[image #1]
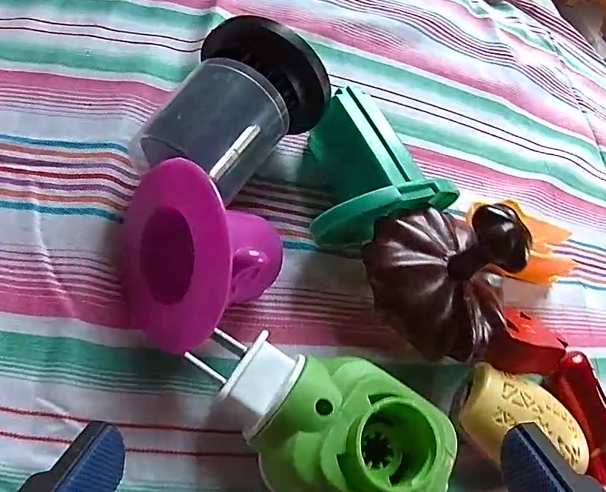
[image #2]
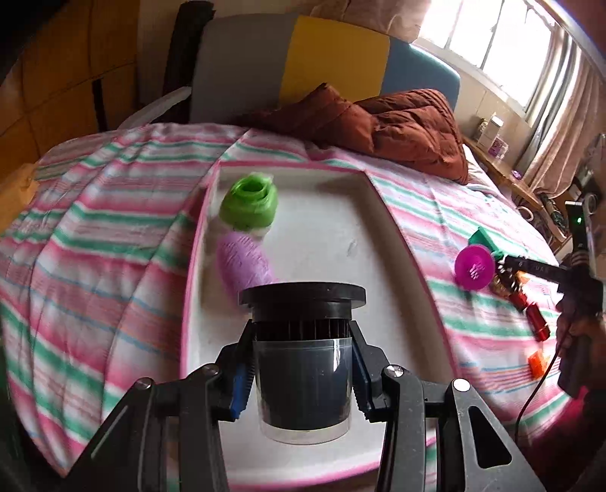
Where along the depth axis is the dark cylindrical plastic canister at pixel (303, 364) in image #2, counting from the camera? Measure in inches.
3.1
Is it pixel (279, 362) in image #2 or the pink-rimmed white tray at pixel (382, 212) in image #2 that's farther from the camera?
pink-rimmed white tray at pixel (382, 212) in image #2
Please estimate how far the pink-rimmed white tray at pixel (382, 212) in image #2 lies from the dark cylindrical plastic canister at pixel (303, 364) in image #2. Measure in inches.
8.2
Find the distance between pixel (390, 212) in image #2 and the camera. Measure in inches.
8.9
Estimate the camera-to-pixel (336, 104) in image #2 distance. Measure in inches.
12.1
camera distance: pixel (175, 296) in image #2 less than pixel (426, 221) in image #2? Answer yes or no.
yes
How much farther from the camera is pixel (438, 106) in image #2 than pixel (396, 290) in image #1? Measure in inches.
11.5
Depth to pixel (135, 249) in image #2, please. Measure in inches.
7.3
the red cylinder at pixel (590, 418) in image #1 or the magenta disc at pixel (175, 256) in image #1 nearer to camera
magenta disc
